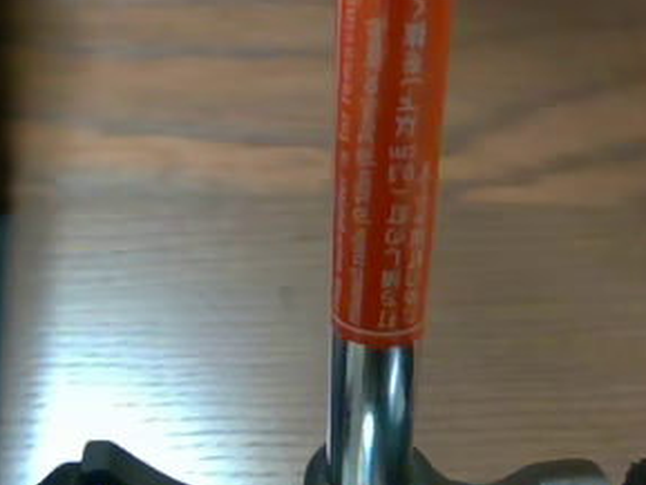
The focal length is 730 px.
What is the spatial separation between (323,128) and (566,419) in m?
0.144

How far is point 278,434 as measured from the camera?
0.267 metres

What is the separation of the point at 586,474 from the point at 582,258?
7.66 inches

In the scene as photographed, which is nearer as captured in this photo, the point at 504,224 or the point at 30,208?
the point at 30,208

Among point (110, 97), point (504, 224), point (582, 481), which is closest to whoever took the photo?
point (582, 481)

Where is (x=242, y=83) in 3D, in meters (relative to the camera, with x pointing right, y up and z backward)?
(-0.028, 0.054, -0.248)

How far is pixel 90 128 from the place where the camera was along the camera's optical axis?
243 mm

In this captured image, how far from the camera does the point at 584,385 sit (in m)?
0.280

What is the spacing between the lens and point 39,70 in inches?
9.38

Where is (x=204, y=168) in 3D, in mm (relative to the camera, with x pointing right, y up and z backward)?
(-42, 26, -250)

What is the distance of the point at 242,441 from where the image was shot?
0.873 ft

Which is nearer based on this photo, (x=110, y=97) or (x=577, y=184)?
(x=110, y=97)

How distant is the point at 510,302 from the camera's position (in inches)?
10.70

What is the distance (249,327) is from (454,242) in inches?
3.15

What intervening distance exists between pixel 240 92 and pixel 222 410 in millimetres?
114

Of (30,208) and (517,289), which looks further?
(517,289)

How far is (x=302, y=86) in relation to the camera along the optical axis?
25.1cm

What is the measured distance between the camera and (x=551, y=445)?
0.926ft

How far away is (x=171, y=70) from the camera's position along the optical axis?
0.244 metres

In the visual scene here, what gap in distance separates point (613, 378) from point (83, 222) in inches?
8.03

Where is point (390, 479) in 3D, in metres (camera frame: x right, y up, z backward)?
(0.008, -0.028, -0.085)

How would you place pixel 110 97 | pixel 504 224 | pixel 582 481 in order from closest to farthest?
pixel 582 481, pixel 110 97, pixel 504 224
